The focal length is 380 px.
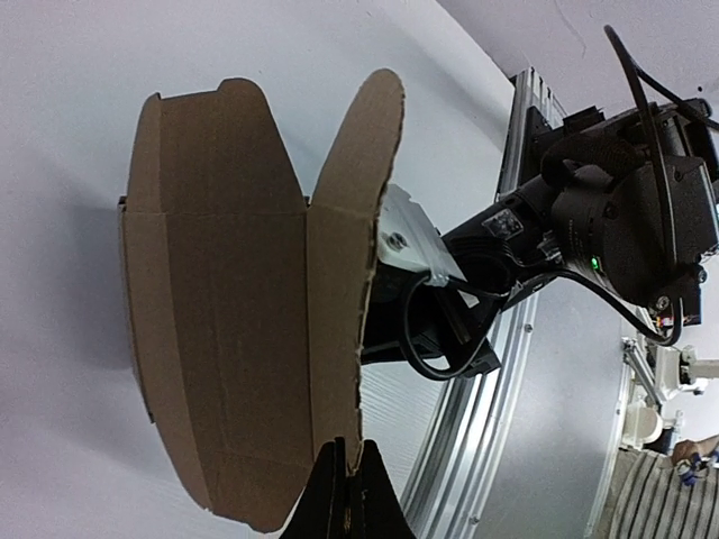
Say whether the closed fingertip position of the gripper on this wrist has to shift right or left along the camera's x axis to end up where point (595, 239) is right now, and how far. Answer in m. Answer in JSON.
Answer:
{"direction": "right", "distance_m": 0.090}

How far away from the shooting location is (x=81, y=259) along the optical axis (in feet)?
0.698

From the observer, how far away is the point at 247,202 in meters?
0.123

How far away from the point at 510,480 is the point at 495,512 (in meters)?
0.046

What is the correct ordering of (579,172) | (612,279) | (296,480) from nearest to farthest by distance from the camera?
(612,279) → (296,480) → (579,172)

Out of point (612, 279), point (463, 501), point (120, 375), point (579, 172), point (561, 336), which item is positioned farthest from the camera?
point (561, 336)

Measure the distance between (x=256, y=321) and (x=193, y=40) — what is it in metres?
0.282

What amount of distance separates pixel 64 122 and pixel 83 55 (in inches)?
2.52

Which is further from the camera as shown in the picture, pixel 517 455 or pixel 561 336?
pixel 561 336

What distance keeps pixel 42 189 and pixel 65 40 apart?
0.131m

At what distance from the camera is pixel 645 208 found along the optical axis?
0.108 metres

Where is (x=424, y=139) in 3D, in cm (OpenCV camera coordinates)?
(8.6, -13.9, 41.3)

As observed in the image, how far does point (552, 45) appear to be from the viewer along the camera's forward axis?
0.519 meters

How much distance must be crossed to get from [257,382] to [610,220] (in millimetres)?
139

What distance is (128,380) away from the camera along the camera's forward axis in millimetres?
217

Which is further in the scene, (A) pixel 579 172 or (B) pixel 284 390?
(A) pixel 579 172

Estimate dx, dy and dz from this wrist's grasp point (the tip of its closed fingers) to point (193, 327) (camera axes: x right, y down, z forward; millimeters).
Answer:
(-58, -28, 42)

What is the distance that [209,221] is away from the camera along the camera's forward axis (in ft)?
0.412

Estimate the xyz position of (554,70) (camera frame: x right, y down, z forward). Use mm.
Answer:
(371, -346, 561)

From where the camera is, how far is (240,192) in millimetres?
122

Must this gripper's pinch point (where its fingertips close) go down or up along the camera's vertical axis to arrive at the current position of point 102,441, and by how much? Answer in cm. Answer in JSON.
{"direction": "down", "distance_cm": 6.6}

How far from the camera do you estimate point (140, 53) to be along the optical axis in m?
0.252

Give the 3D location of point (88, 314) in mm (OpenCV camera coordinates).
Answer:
(-171, 34, 211)

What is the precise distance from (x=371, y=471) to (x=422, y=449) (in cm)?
30.7

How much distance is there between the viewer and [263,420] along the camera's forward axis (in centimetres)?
13.4

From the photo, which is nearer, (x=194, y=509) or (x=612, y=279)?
(x=612, y=279)

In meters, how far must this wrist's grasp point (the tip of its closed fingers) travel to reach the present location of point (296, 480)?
0.058
